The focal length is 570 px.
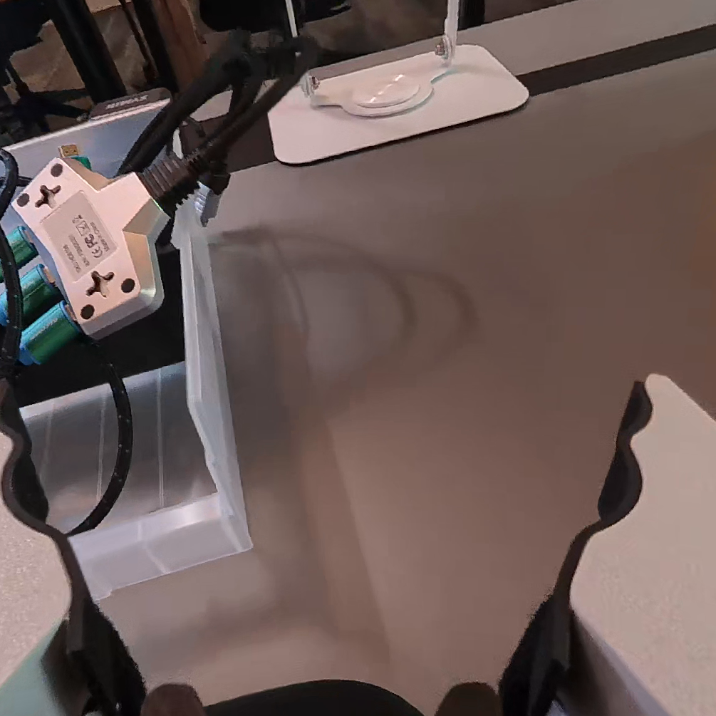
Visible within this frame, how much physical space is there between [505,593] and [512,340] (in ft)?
0.474

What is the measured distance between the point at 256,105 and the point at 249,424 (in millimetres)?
161

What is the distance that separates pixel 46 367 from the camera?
0.314m

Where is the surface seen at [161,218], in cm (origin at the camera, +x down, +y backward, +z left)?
(-6.5, -27.0, 9.4)

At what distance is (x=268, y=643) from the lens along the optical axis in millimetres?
226

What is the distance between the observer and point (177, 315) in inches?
12.69

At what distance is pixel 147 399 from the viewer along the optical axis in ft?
1.101

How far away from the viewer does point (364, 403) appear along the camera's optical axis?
31.0 centimetres

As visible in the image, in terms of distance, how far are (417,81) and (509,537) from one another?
0.461 metres

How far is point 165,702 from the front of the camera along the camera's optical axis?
0.056 metres

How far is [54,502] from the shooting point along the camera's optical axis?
0.960 feet

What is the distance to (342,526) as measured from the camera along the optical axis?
0.259 meters

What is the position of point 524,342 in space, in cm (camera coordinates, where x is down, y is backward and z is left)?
(-0.7, -32.3, -9.0)

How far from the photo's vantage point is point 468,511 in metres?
0.256

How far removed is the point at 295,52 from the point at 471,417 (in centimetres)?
20.3

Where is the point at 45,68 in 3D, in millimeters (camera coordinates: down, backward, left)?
(-1682, -3375, 1843)
